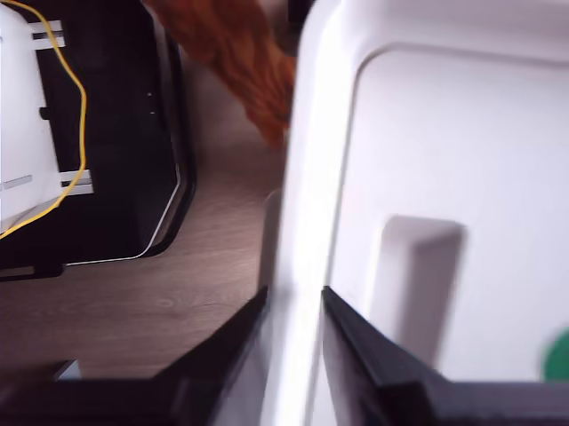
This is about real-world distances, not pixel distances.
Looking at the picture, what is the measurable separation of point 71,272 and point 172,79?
467 millimetres

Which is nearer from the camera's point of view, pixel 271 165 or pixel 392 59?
pixel 392 59

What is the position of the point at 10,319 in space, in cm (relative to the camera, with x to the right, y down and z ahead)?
(-62.9, 23.9, 91.3)

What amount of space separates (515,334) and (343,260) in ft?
0.24

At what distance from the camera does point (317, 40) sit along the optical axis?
12.8 centimetres

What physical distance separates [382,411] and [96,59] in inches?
27.81

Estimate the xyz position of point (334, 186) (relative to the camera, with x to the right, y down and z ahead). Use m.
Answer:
(0.017, -0.010, 0.152)

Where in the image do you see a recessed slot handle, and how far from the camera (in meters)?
(418, 267), 0.159 meters

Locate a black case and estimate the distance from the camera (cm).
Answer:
(116, 133), 67.1 cm

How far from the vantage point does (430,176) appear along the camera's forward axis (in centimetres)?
15.1

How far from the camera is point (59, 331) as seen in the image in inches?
35.72

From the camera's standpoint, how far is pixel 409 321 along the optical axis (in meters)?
0.16

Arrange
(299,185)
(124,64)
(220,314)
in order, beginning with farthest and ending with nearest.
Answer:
(220,314), (124,64), (299,185)

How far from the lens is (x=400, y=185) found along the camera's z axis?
0.15 metres

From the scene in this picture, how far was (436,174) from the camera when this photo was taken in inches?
5.94

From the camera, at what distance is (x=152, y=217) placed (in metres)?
0.72

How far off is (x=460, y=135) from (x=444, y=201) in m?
0.03

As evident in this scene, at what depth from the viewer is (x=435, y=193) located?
152mm

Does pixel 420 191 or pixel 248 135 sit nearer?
pixel 420 191
